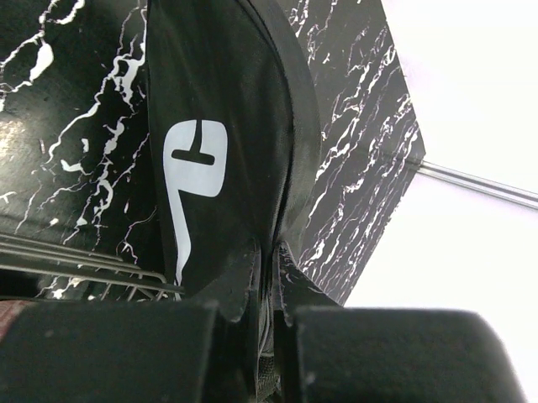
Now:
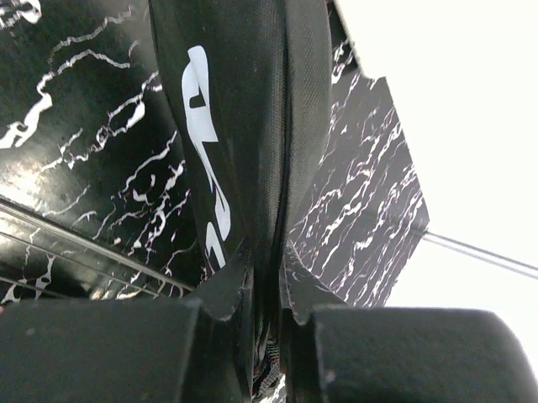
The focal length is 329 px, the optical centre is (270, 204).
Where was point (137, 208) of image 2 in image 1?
[71, 181]
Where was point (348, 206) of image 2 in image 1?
[335, 148]
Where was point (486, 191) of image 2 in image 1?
[489, 121]
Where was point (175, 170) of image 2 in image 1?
[113, 129]
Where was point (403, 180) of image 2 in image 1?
[398, 112]
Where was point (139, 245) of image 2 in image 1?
[84, 222]
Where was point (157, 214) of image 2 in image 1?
[100, 184]
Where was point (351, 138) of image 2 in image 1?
[336, 68]
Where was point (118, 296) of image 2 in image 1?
[70, 281]
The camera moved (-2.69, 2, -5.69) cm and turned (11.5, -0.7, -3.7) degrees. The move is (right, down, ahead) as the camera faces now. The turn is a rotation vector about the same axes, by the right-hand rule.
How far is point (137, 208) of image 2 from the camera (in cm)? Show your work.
In image 1: (71, 181)
Lens distortion: small
With the camera's turn undone = (71, 181) rotated by (-11.5, 0.7, 3.7) degrees = (76, 235)
Parallax in x = 76 - 137 = -61 px
Pixels from centre = 76 - 270 = -194 px
Depth = (focal length * move right - pixels from centre * move ahead) / parallax = (329 * (-2.69) - (-194) * (-5.69)) / (-61) = (-885.01 - 1103.86) / (-61) = -1988.87 / (-61) = 32.6 cm
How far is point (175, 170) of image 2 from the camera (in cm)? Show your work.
In image 1: (113, 129)
Lens distortion: small
With the camera's turn undone = (113, 129) rotated by (-11.5, 0.7, 3.7) degrees = (125, 187)
Parallax in x = 125 - 175 = -50 px
Pixels from centre = 125 - 270 = -145 px
Depth = (focal length * move right - pixels from centre * move ahead) / parallax = (329 * (-2.69) - (-145) * (-5.69)) / (-50) = (-885.01 - 825.05) / (-50) = -1710.06 / (-50) = 34.2 cm
